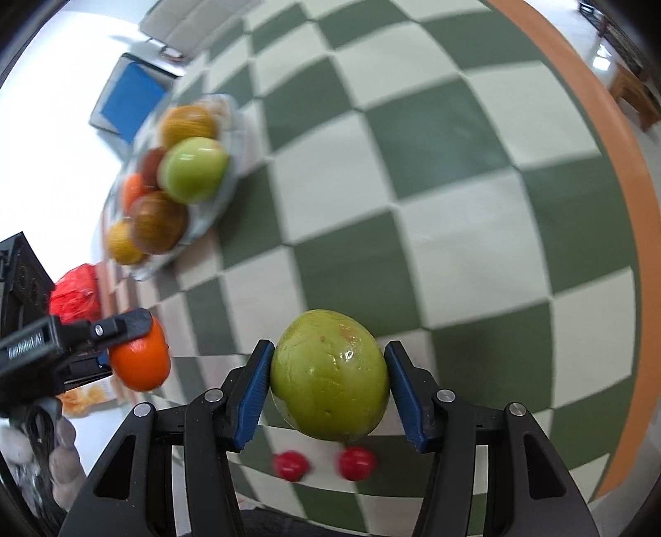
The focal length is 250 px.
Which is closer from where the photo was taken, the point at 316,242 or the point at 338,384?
the point at 338,384

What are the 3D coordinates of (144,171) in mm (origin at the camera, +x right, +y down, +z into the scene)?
(-183, -109, 188)

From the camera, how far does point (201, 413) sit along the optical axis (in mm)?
62

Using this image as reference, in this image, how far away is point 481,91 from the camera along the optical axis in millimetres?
104

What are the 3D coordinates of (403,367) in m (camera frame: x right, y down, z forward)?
(0.028, 0.033, 0.090)

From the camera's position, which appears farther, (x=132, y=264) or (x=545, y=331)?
(x=132, y=264)

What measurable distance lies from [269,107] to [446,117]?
14.4 centimetres

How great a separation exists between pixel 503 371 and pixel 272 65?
1.013 ft

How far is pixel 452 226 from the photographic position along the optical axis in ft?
0.415

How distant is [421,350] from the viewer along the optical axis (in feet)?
0.460

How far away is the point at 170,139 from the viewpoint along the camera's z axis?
16.5cm

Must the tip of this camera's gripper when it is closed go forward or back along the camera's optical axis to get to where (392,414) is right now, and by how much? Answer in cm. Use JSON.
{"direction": "forward", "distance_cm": 2.2}

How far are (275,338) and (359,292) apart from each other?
7.9 cm

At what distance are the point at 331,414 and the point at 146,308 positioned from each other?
1.178 feet

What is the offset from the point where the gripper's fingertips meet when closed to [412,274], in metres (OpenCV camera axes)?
(0.047, -0.040, 0.011)

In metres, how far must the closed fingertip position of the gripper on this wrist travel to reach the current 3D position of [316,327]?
0.034

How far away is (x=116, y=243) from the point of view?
0.228 m

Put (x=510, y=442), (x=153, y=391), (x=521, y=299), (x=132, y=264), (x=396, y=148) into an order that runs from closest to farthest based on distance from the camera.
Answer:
(x=510, y=442)
(x=521, y=299)
(x=396, y=148)
(x=132, y=264)
(x=153, y=391)

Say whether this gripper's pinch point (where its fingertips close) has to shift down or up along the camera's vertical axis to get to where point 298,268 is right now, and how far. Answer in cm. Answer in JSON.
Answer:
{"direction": "up", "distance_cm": 4.5}

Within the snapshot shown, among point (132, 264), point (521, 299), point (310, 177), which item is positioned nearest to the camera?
point (521, 299)

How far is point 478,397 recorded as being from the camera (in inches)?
4.88

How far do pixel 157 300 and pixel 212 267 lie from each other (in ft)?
0.486

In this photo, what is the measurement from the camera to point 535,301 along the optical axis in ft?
0.349

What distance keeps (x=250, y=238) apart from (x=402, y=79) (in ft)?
0.545

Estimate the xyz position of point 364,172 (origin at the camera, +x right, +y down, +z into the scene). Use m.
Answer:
(0.022, -0.067, 0.147)

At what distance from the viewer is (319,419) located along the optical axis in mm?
86

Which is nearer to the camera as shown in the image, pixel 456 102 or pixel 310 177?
pixel 456 102
